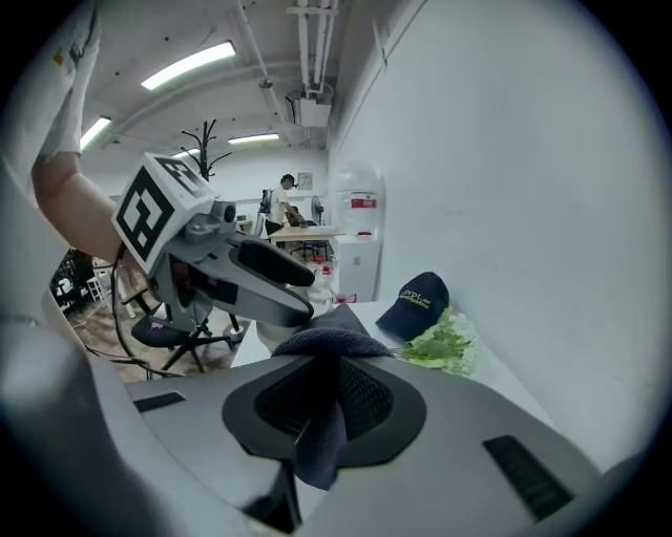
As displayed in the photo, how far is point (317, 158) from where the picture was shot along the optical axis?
4.012 metres

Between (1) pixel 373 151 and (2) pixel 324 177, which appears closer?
(1) pixel 373 151

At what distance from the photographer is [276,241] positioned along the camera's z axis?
1886 millimetres

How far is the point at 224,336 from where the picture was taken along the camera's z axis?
3.839 ft

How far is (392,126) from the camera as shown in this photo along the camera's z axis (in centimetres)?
75.0

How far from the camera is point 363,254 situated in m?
1.080

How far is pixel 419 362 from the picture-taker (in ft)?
0.896

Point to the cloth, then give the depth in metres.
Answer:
(327, 345), 0.096 metres

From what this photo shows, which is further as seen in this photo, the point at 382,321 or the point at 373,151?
the point at 373,151

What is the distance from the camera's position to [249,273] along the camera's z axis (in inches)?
4.62

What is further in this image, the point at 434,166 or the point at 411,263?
the point at 411,263

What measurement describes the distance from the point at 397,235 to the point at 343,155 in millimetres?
2015

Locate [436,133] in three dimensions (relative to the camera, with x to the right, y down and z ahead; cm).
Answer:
(38.3, -52.9, 44.5)

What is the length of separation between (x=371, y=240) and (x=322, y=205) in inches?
145.51

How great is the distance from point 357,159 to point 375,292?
4.555 feet

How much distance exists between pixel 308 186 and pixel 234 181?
217.2 cm

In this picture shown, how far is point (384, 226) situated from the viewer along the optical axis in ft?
3.341

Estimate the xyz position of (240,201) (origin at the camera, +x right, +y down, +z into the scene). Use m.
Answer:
(-2.802, -1.967, 3.993)
